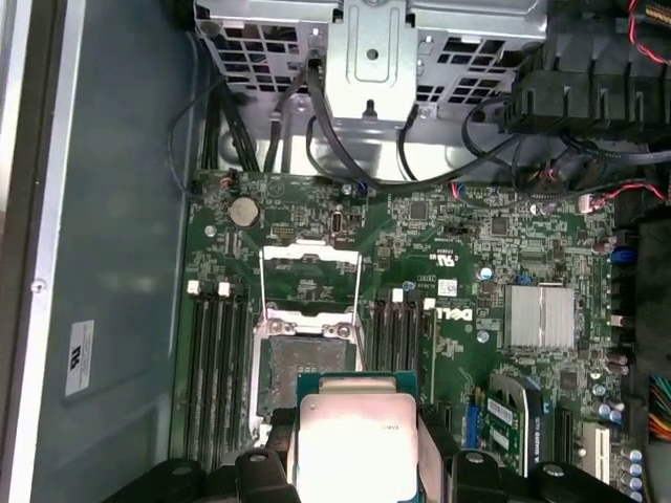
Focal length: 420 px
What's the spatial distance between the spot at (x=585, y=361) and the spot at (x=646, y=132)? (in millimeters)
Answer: Just about 153 millimetres.
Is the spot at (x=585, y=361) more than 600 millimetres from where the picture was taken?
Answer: no
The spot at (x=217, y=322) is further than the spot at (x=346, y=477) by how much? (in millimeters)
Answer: Just about 140 millimetres.
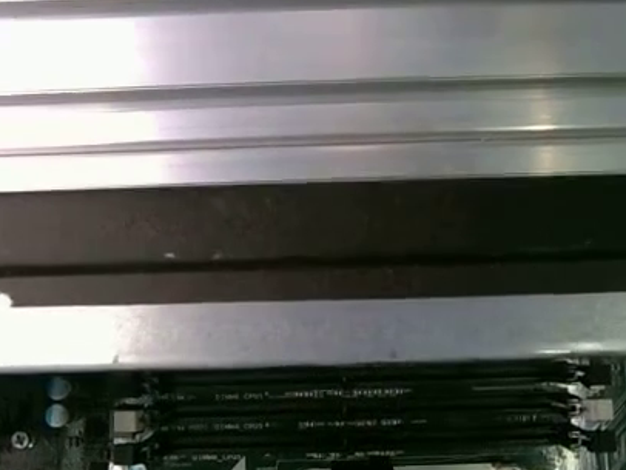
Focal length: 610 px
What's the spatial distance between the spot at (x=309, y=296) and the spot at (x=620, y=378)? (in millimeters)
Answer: Just about 182 millimetres.
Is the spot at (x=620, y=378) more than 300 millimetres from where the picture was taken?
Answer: no
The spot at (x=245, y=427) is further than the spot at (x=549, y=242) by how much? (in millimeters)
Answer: Just about 144 millimetres.
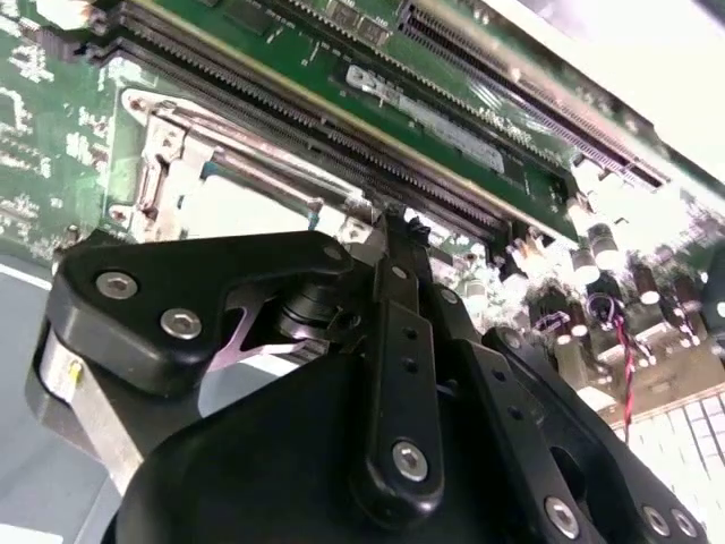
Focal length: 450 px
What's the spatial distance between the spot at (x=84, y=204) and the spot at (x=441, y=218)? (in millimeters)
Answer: Just about 141 millimetres.
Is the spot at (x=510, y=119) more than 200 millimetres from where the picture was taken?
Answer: no
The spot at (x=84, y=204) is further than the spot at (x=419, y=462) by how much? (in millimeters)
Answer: Just about 117 millimetres.
